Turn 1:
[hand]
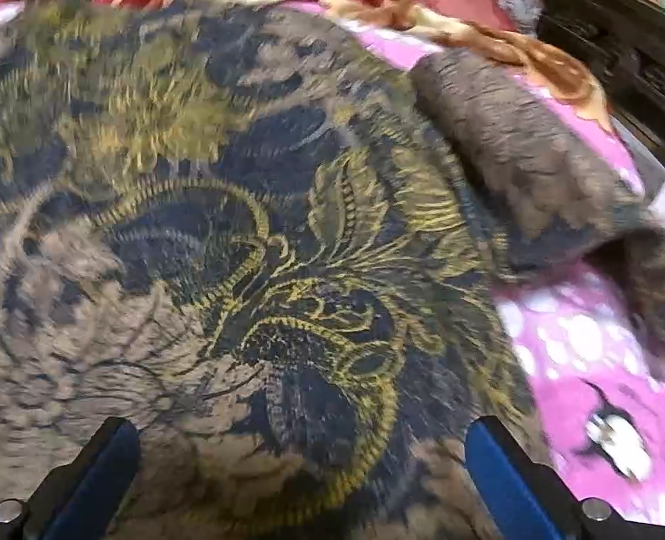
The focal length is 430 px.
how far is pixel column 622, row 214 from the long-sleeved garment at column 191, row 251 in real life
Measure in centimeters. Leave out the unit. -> 17.8
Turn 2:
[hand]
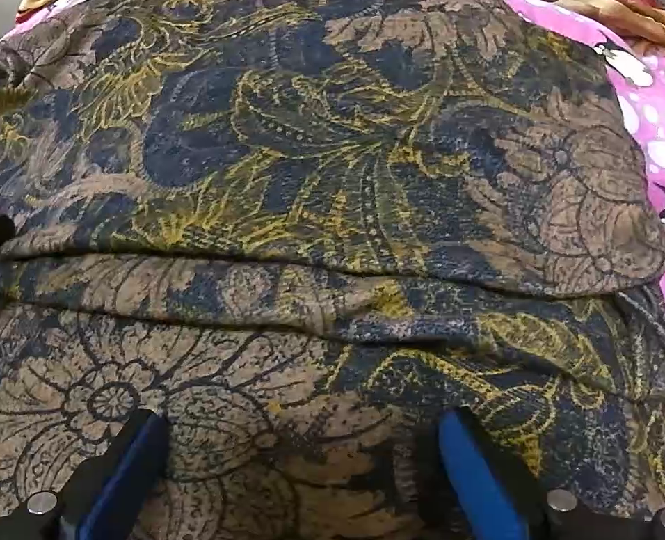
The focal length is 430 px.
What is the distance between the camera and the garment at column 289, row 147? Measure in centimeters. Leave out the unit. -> 16.1
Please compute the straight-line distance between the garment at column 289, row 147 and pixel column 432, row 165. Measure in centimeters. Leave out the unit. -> 5.4
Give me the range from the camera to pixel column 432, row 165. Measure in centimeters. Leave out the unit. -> 15.0
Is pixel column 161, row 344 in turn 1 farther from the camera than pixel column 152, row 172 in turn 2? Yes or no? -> no
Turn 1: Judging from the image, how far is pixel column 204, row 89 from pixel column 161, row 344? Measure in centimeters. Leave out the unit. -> 14.5
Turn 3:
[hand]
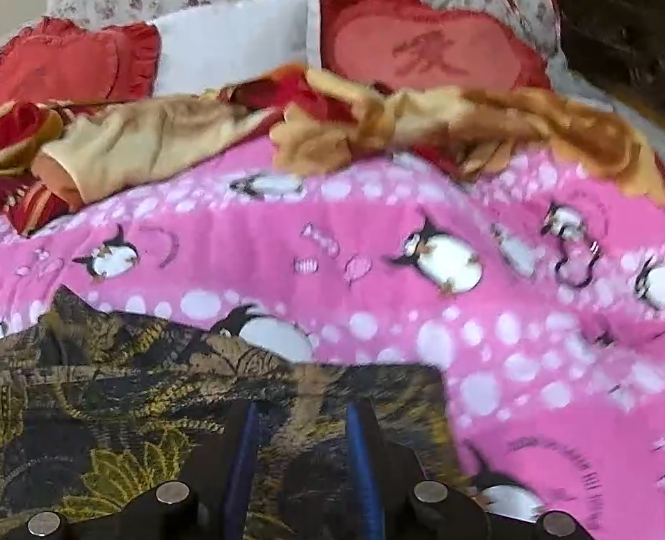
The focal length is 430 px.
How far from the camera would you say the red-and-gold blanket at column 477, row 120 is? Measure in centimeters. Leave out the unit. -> 36.9
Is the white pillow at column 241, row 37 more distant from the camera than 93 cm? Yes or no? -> no
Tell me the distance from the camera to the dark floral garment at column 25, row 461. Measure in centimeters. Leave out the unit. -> 15.3
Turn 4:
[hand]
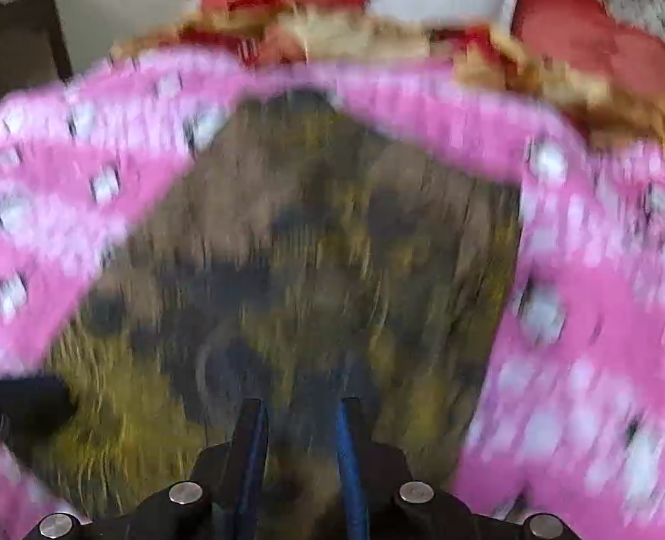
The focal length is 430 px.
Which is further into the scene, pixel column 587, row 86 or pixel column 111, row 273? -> pixel column 587, row 86
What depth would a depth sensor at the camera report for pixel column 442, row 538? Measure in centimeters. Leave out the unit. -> 6.4
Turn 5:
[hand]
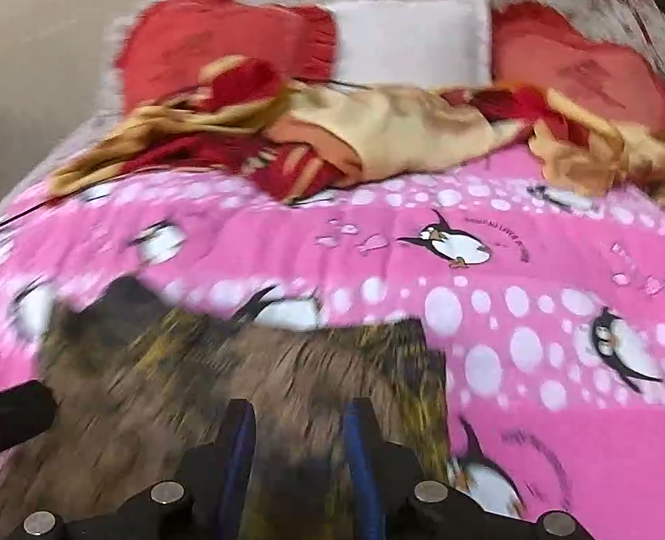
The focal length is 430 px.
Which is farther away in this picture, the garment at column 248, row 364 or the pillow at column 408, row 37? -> pillow
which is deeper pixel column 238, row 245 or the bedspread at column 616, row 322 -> pixel column 238, row 245
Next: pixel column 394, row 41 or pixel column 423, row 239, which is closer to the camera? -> pixel column 423, row 239
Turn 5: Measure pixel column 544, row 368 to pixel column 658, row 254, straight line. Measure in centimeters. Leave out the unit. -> 14.2
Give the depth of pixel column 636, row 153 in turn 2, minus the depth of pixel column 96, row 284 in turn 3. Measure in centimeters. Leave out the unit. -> -6.4
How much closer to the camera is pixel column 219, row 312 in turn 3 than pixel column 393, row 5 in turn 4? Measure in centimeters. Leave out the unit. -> 50.5
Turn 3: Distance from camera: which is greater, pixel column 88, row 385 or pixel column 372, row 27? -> pixel column 372, row 27
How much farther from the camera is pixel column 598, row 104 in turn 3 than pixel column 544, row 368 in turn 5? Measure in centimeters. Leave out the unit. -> 48.5
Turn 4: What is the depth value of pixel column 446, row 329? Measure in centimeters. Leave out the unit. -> 21.6
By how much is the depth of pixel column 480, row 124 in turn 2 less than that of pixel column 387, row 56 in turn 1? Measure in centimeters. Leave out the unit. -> 14.0
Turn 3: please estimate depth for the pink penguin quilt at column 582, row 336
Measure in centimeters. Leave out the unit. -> 18.9
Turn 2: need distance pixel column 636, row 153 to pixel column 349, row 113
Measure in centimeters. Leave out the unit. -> 12.4
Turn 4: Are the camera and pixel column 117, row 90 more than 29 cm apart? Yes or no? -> yes
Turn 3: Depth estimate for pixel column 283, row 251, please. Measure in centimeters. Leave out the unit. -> 23.3
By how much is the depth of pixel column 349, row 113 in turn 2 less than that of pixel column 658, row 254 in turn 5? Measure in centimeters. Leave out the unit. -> 6.4
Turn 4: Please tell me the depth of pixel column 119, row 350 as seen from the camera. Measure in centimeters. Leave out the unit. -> 19.3
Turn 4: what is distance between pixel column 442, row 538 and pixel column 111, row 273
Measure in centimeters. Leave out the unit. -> 22.5
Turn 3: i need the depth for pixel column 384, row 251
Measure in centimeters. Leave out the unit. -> 23.4
